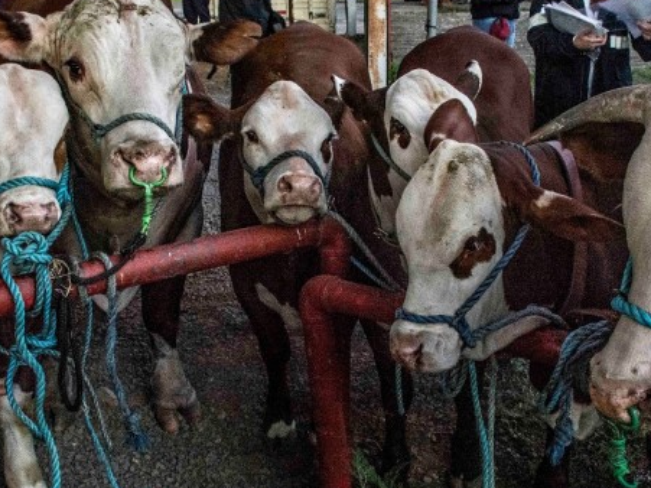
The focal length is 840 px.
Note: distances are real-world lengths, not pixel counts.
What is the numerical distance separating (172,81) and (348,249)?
1.05 metres

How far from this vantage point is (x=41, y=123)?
2.99 meters

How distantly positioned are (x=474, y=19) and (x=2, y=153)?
8185 mm

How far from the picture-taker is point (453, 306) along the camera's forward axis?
2.54 meters

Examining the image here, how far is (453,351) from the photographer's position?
246cm

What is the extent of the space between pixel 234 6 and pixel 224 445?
28.7 feet

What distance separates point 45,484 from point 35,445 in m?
0.29

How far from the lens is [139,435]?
3537mm

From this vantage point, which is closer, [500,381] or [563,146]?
[563,146]

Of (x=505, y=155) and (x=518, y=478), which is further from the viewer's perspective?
(x=518, y=478)

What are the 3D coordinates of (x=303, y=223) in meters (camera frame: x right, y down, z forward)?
(-0.08, -0.08, 3.06)

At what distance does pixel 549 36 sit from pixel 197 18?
30.6ft

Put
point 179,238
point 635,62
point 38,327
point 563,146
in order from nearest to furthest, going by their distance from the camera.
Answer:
1. point 563,146
2. point 38,327
3. point 179,238
4. point 635,62

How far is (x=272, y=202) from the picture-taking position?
313cm

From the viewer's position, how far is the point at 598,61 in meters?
4.97

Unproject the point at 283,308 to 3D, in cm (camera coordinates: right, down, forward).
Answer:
(-19, 30, 388)

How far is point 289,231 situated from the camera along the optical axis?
117 inches

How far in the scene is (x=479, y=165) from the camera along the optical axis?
2.59 meters

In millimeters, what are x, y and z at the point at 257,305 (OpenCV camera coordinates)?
(-325, 294, 4003)

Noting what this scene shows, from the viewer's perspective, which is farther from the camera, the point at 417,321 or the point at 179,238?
the point at 179,238

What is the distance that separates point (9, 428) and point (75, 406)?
79 centimetres

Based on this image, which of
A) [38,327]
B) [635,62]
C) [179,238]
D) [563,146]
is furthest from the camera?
[635,62]

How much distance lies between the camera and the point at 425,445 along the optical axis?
3.81m
